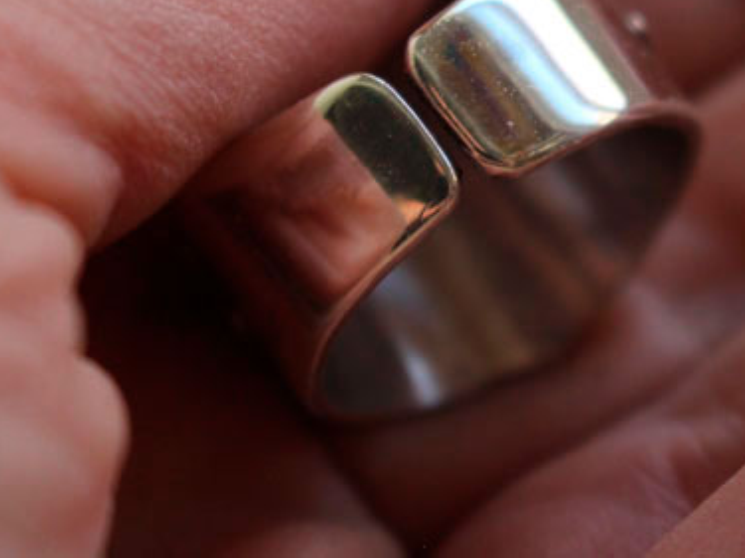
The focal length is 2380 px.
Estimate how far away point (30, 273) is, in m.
0.091
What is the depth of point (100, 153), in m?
0.096
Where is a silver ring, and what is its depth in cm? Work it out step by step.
Location: (451, 197)
Edge pixels: (265, 336), (646, 46)
Span in the image = √((646 - 265)² + (336 - 46)²) = 479 px
Physical span ≈ 2.1 cm
Distance from the camera = focal length · physical span / span in the image = 2380 · 2.1 / 479 = 10.4 cm
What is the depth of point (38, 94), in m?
0.094
